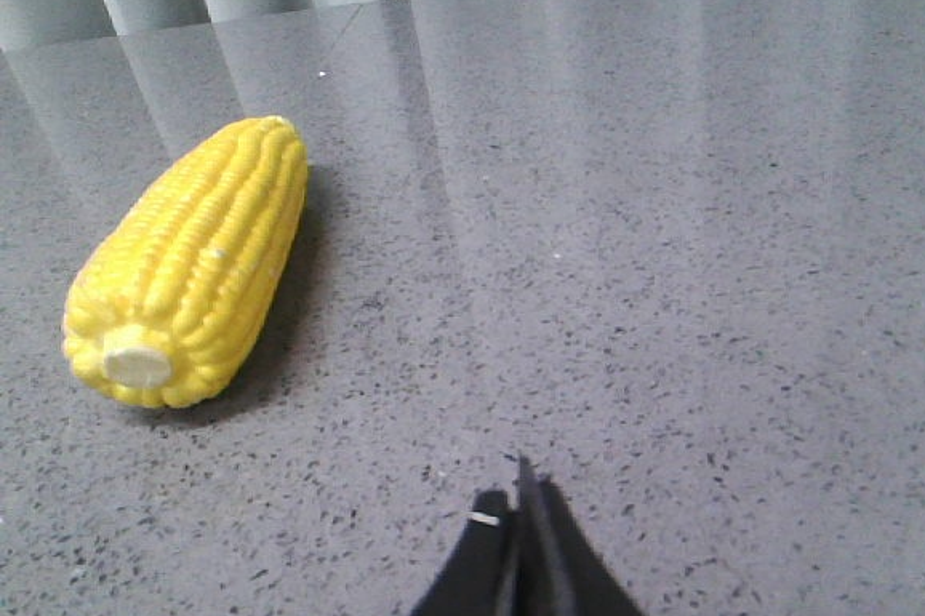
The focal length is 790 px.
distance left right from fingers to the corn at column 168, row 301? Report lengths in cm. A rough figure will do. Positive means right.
-9
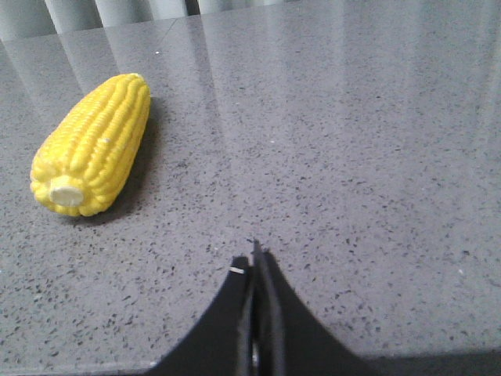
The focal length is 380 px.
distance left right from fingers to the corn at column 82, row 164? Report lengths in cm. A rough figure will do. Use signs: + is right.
-9
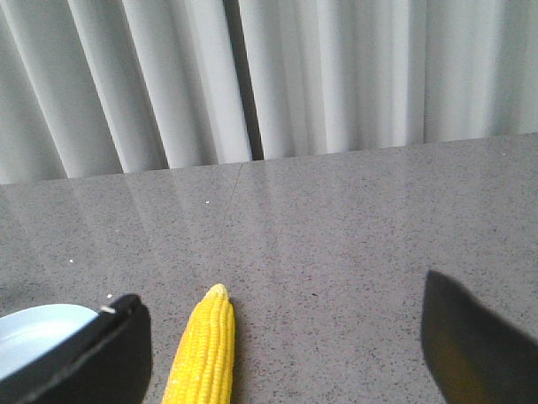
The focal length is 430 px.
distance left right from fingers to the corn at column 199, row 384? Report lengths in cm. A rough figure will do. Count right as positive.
-6
